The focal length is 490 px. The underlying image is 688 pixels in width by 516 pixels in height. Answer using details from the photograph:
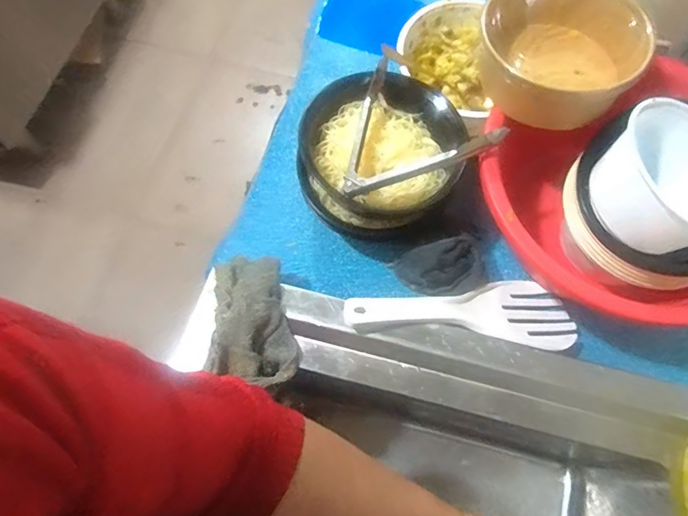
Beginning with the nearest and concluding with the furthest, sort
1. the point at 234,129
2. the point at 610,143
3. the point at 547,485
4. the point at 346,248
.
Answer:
1. the point at 610,143
2. the point at 346,248
3. the point at 547,485
4. the point at 234,129

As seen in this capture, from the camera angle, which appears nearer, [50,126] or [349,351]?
[349,351]

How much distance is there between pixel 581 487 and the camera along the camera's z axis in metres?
0.613

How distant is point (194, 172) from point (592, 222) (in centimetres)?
122.9

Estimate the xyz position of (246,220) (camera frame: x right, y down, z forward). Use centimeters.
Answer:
(-11.3, -4.4, 58.5)

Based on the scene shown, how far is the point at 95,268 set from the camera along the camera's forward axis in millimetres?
1363

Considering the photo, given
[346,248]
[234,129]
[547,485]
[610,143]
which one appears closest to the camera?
[610,143]

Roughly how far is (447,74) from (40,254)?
124.7cm

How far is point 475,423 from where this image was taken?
639 mm

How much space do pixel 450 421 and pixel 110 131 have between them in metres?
1.370

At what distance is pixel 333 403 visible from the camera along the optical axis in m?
0.639

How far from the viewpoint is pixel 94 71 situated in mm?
1589

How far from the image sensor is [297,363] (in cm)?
48.4

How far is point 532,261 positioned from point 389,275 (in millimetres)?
166

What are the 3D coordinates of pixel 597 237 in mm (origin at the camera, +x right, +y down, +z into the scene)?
(250, -20, 470)

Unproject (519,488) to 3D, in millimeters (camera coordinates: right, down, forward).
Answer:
(234, 305, 638)

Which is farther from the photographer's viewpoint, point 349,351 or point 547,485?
point 547,485

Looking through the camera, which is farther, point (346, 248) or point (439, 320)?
point (346, 248)

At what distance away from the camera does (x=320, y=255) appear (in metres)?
0.570

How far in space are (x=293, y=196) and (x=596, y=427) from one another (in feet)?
1.330

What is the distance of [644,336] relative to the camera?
1.765ft

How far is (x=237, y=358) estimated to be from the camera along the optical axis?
1.499 feet

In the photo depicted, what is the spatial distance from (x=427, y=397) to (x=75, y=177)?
4.566ft
